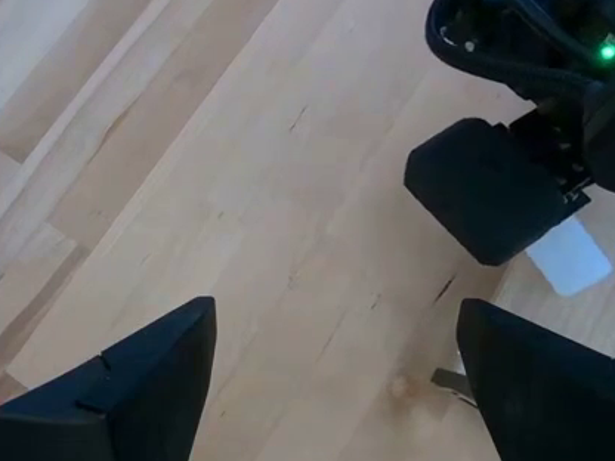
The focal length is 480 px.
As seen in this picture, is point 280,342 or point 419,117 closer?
point 280,342

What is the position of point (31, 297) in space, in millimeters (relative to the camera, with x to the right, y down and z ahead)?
(-209, 51, 352)

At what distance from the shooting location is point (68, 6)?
41.2 centimetres

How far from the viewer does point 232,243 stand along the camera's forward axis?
1.183ft

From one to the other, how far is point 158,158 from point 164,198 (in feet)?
0.111

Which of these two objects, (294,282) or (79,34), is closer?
(294,282)

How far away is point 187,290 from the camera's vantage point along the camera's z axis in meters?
0.352

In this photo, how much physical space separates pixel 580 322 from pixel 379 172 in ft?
0.559

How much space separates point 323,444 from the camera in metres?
0.325

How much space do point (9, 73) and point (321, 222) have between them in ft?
0.964

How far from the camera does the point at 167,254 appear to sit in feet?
1.177

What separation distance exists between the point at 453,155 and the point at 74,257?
29.0 centimetres

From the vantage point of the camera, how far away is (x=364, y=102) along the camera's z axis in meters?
0.387

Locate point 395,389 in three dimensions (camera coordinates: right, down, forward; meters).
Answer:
(0.061, 0.111, 0.334)

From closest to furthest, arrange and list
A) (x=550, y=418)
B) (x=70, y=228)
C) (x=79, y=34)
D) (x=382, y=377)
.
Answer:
1. (x=550, y=418)
2. (x=382, y=377)
3. (x=70, y=228)
4. (x=79, y=34)

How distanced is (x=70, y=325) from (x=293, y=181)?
19.9cm

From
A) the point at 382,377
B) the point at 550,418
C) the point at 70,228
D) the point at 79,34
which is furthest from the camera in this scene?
the point at 79,34

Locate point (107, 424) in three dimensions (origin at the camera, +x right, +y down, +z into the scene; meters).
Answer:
(-0.025, 0.024, 0.058)

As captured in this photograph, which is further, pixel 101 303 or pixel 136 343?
pixel 101 303

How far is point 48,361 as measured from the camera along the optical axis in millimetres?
340

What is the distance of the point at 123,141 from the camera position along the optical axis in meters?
0.381

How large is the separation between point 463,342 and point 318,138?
295 millimetres

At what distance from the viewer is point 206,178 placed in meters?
0.373
